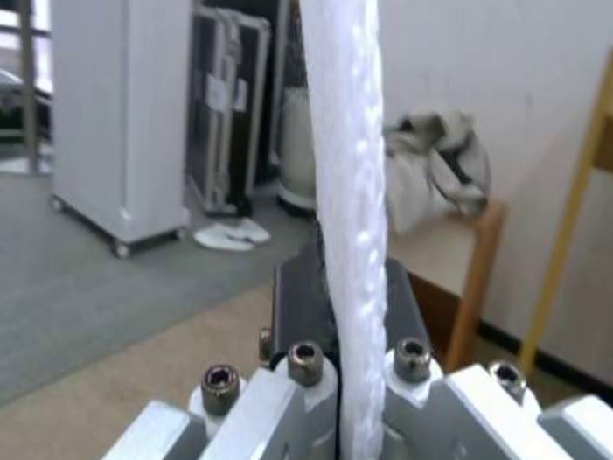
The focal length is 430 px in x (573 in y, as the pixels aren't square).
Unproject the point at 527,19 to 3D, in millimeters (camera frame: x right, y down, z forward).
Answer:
(764, -545, 1516)

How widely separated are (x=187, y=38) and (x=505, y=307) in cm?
145.3

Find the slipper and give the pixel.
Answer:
(348,156)

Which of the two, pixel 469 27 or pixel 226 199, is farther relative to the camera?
pixel 226 199

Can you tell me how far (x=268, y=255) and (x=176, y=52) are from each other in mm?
730

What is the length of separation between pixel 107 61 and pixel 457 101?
1.314 metres

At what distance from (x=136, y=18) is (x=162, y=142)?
1.157 ft

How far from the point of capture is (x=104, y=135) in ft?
5.269

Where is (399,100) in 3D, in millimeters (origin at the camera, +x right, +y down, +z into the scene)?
(388, -409, 1825)

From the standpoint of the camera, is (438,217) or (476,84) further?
(476,84)

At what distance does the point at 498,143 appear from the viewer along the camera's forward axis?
5.240 ft

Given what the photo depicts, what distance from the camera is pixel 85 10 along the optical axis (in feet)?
5.146

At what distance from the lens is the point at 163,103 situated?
1.653 metres

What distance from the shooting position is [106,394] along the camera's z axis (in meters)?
1.050

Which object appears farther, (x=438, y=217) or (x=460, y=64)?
(x=460, y=64)

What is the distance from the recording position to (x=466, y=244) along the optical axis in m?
1.149

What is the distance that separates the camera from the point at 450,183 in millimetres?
1148

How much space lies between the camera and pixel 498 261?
162.5 cm
